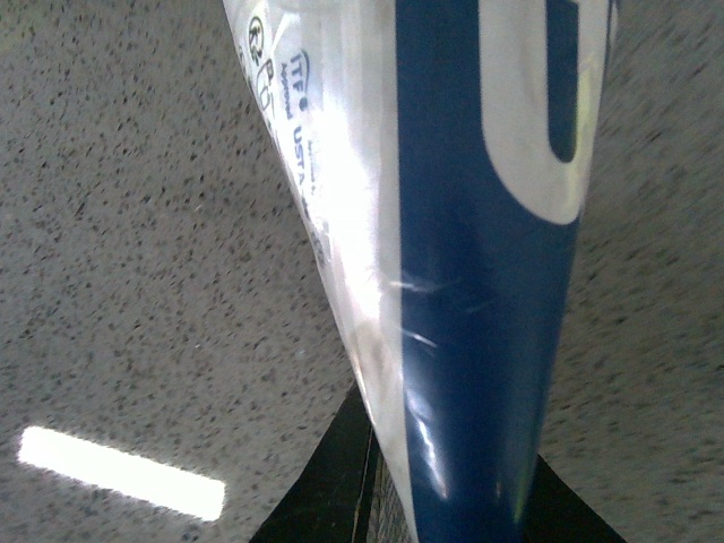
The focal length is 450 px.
**Estimate how far the surface at x=102, y=96 lies from the tennis can at x=474, y=226 in the physical scene.**
~7.4in.

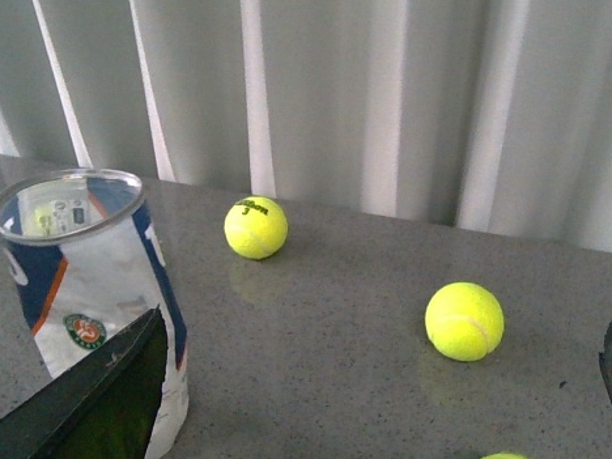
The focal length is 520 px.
**Estimate how far the surface at x=460, y=221 lies from the tennis can at x=92, y=270 in the physical scene.**
~19.7in.

